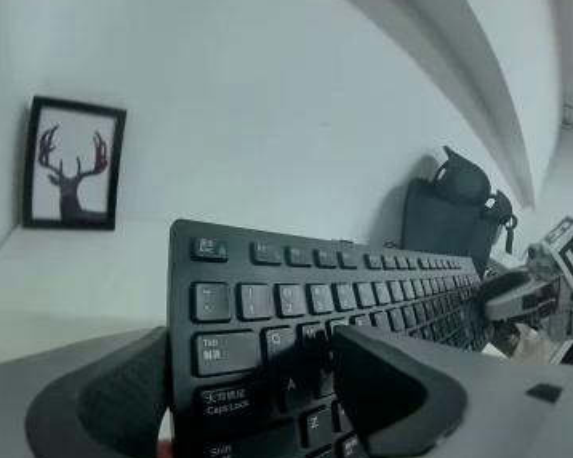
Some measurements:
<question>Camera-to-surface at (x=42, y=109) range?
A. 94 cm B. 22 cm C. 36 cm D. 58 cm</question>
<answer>B. 22 cm</answer>
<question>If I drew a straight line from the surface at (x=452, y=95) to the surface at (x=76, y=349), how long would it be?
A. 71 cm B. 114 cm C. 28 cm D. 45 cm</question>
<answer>B. 114 cm</answer>
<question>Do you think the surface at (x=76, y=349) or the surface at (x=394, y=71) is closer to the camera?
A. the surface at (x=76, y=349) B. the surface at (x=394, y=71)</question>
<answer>A. the surface at (x=76, y=349)</answer>
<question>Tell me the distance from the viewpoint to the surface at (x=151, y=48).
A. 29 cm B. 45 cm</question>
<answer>A. 29 cm</answer>
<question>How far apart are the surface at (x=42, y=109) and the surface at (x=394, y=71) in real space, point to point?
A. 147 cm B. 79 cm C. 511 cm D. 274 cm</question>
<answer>B. 79 cm</answer>
